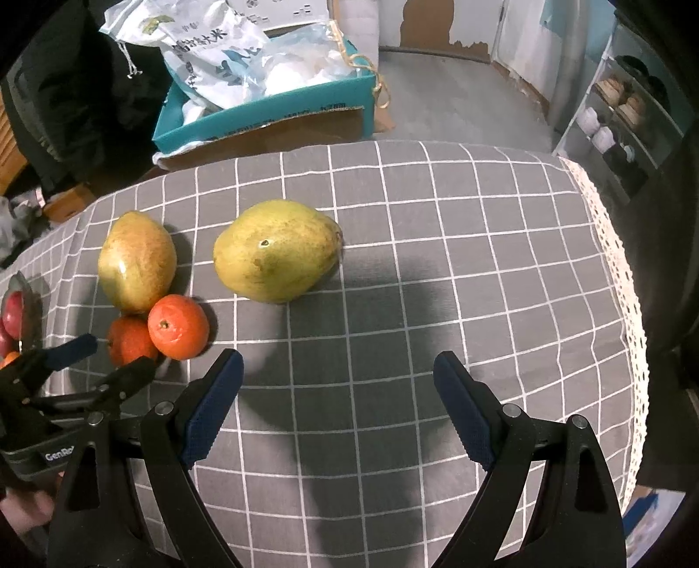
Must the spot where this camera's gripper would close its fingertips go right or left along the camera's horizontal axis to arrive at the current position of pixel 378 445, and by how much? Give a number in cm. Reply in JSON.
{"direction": "right", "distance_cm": 2.5}

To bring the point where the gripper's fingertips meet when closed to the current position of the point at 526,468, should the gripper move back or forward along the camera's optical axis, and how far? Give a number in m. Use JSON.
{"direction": "back", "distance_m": 0.086}

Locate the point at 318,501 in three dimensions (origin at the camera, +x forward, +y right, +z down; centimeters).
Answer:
(13.4, -1.3, 14.4)

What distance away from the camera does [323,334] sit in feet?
0.594

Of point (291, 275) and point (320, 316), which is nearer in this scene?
point (291, 275)

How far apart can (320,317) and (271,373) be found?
5.1 centimetres

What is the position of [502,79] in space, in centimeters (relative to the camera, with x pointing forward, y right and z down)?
(93.8, 89.4, -110.5)

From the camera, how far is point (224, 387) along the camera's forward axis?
89 millimetres

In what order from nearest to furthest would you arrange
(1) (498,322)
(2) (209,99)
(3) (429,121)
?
(1) (498,322) < (2) (209,99) < (3) (429,121)

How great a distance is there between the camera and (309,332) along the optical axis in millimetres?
182

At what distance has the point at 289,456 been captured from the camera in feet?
0.494

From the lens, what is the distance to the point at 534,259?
180 millimetres

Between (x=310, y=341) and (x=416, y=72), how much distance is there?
4.308 ft

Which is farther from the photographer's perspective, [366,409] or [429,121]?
[429,121]

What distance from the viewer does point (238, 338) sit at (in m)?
0.182

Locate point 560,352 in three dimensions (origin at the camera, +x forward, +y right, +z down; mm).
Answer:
(149, 171, 53)

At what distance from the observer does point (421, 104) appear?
814mm

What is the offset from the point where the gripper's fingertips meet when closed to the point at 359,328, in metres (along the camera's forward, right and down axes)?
(0.052, 0.014, -0.006)

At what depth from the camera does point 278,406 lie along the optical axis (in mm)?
165

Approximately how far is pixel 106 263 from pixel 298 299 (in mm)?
146

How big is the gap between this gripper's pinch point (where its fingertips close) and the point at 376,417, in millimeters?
64

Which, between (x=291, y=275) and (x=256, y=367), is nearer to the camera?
(x=291, y=275)

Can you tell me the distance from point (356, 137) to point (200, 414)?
1.487 ft

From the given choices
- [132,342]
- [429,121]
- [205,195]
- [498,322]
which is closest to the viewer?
[132,342]

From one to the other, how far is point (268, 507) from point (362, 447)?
0.265 feet

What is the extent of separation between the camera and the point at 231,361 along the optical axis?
0.327ft

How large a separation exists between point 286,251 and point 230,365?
6.7 cm
